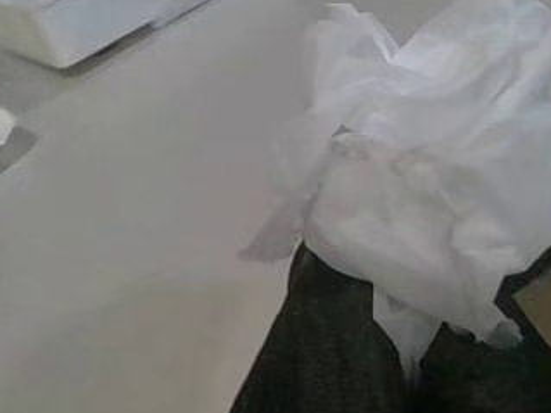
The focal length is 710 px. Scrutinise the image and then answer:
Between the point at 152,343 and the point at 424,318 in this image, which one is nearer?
the point at 424,318

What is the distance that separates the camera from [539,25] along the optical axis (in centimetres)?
9.5

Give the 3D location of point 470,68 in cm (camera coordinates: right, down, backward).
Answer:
(2.5, -1.8, -8.9)

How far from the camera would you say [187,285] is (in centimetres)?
20.5

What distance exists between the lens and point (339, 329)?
0.213ft

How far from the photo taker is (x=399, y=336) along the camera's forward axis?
68 millimetres

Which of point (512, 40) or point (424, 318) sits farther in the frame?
point (512, 40)

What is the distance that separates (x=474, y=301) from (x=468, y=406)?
0.01m

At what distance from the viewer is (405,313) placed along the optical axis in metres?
0.07

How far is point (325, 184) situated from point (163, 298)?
0.13 meters

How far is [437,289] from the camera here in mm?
68

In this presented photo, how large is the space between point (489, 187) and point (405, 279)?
0.045 ft

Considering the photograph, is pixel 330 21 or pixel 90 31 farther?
pixel 90 31

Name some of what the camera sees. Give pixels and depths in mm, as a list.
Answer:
- crumpled white tissue [449,165]: 73 mm

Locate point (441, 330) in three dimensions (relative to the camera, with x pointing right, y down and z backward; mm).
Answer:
(16, 12, -68)

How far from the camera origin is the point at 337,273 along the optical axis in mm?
73

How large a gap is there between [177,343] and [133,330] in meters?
0.01

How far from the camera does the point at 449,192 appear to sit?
0.07 m
